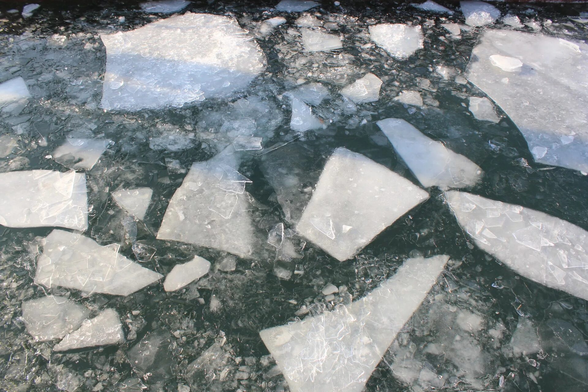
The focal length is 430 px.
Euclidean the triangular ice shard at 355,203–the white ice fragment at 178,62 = 1.5 metres
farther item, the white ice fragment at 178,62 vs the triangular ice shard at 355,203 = the white ice fragment
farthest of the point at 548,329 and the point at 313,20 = the point at 313,20
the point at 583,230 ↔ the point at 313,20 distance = 2.1 metres
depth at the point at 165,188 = 2.1 metres
